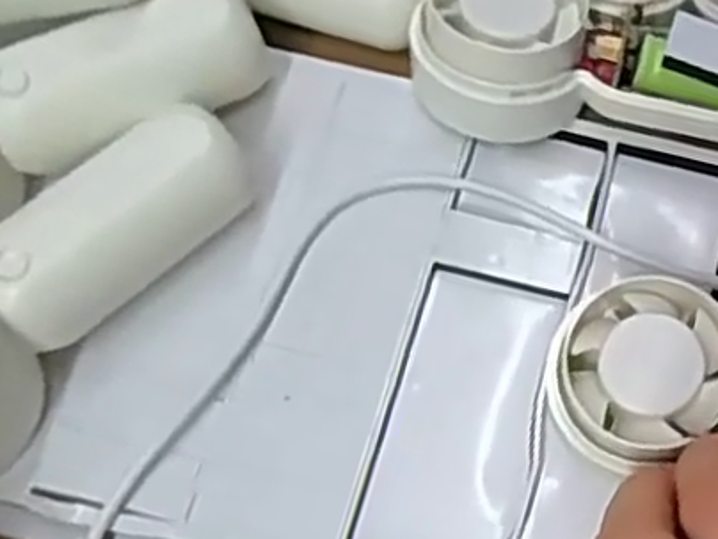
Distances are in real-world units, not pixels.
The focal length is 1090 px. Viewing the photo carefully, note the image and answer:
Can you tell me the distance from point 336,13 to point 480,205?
0.07 m

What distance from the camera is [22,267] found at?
261mm

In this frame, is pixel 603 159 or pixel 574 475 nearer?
pixel 574 475

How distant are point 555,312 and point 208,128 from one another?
9.3cm

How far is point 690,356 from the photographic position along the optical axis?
23.9cm

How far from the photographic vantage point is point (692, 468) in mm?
207

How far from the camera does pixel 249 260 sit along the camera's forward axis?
0.942ft

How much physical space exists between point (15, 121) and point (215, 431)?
3.34 inches

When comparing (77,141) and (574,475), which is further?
(77,141)

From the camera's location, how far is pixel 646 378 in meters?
0.24

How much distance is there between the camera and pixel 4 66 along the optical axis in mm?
279

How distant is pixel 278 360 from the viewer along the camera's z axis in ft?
0.91

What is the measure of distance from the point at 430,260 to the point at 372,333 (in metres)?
0.02

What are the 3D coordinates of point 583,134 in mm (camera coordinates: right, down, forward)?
(60, -36, 291)

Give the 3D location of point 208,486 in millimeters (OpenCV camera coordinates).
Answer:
(-34, 52, 269)

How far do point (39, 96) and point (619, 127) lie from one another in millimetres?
140

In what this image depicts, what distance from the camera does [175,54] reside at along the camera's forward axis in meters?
0.29

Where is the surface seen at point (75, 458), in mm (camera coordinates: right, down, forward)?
(-64, 45, 274)

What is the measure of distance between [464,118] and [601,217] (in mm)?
44

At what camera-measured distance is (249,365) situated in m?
0.28
